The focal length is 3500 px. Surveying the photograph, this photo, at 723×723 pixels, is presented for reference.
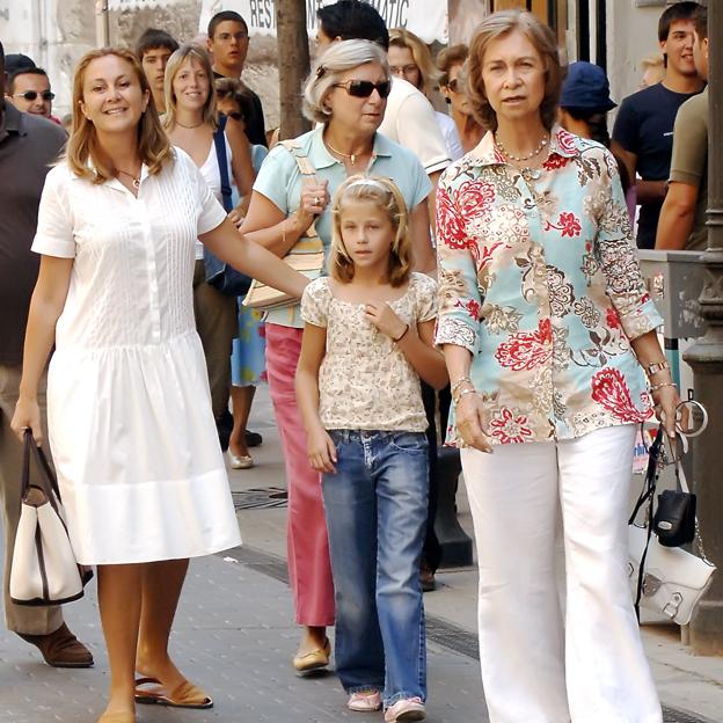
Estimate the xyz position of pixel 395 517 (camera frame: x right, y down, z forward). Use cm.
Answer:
(10, 46, 1028)

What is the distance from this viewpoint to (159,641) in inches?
423

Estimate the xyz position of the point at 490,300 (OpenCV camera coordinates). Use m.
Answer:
(0.33, -0.16, 9.00)

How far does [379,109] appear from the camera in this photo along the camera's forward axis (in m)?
11.1

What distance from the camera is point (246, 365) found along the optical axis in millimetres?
19263

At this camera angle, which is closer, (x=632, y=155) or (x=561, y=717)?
(x=561, y=717)

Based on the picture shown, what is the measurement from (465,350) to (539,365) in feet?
0.64

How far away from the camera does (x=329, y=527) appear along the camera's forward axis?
34.4ft

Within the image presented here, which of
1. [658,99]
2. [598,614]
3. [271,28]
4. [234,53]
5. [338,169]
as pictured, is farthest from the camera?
[271,28]

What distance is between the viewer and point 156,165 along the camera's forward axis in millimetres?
10183

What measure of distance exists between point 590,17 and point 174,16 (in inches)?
435

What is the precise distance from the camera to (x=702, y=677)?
11.2 m

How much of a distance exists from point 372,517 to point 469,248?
1.59 meters

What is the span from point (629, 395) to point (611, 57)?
16.1 meters

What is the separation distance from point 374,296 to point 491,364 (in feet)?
4.64

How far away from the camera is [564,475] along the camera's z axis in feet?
29.6

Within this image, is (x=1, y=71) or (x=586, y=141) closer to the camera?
(x=586, y=141)

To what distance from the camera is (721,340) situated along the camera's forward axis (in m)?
11.6

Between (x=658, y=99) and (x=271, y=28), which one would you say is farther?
(x=271, y=28)

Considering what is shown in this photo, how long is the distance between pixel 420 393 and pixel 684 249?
3.50m

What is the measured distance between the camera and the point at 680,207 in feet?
43.6

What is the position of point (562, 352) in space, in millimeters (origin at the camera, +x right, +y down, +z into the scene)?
(514, -22, 8933)

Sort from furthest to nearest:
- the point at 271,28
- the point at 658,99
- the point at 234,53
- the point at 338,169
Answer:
the point at 271,28 > the point at 234,53 > the point at 658,99 > the point at 338,169
